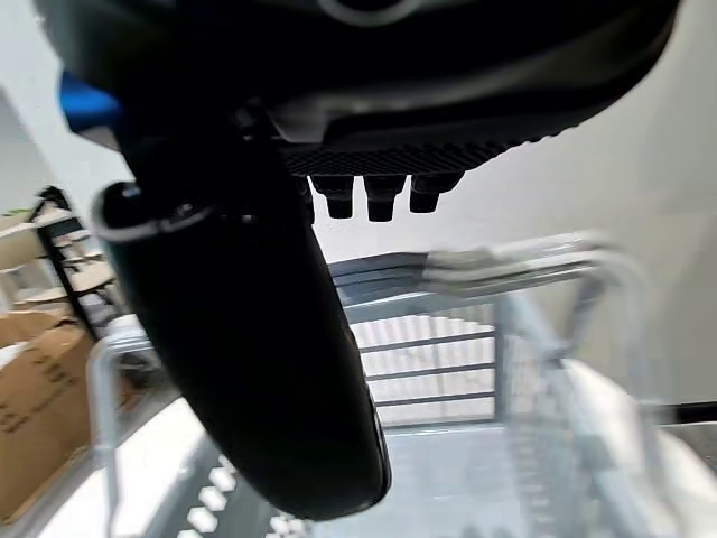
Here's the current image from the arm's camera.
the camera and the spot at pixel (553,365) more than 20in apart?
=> nope
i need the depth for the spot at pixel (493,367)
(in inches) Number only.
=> 13.5
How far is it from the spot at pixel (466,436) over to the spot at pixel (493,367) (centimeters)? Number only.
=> 10.8
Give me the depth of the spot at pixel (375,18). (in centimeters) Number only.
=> 4.2
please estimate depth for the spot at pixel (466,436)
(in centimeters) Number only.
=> 39.5
